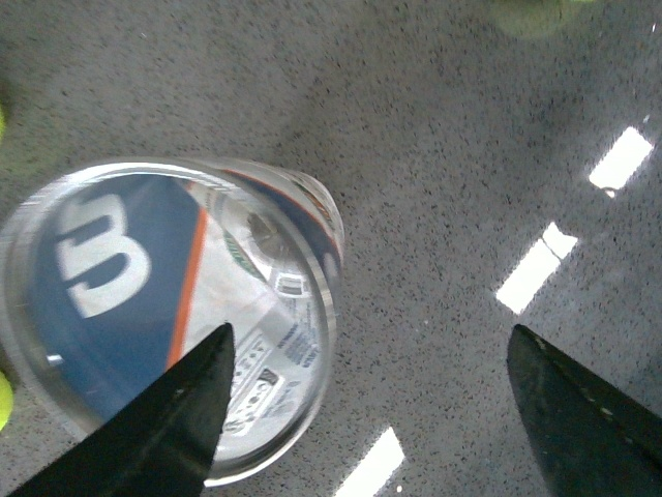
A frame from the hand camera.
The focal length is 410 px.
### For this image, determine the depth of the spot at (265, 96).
28.2 centimeters

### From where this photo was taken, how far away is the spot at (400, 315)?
30.2 centimeters

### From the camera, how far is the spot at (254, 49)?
27.8 centimeters

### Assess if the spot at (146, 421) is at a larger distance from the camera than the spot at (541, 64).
no

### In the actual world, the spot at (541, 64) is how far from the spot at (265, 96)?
19.2 centimeters

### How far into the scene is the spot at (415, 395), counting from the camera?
31.1 centimeters

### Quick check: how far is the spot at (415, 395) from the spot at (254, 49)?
27.3 centimeters

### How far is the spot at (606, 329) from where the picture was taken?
31.1 centimeters

